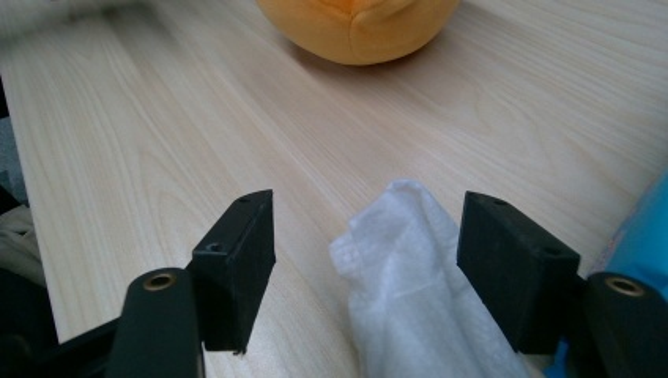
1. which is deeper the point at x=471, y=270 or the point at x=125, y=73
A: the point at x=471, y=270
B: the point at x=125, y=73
B: the point at x=125, y=73
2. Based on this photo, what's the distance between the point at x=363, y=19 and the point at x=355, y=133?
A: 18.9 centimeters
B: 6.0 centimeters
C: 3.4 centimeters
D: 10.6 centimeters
B: 6.0 centimeters
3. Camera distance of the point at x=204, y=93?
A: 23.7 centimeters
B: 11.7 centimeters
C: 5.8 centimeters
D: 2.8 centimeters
A: 23.7 centimeters
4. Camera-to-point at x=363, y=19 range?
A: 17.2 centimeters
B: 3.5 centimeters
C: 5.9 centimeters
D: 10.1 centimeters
A: 17.2 centimeters
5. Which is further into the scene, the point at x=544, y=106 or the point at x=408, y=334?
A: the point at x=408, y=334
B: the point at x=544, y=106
B: the point at x=544, y=106
